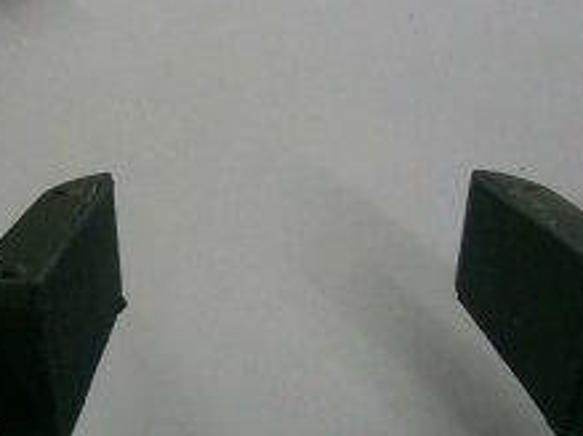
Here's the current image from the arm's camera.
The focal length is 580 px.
Measured from the camera, the spot at pixel column 73, row 86 is 24.6 cm away.
A straight line from the spot at pixel column 480, row 384 to the spot at pixel column 73, row 86 would be 20.2 cm long.
Relative to the camera, the spot at pixel column 123, row 134 sits at a depth of 21.7 cm.
The actual distance between the spot at pixel column 177, row 394 and the spot at pixel column 278, row 336 is close to 3.2 cm.
Of the spot at pixel column 121, row 216 and the spot at pixel column 278, row 336, the camera is farther from the spot at pixel column 121, row 216.
Seen from the camera, of the spot at pixel column 480, row 384 and the spot at pixel column 177, row 394 the further one is the spot at pixel column 177, row 394.
The photo places the spot at pixel column 9, row 370 at a depth of 7.1 cm.
